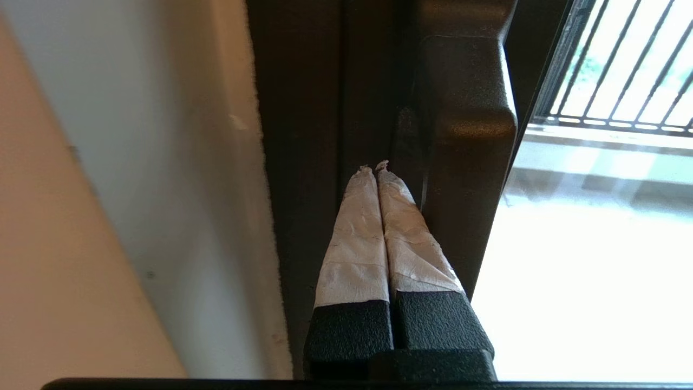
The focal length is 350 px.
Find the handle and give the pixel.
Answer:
(466, 108)

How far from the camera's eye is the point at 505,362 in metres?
1.083

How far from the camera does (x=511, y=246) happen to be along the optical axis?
145.5 centimetres
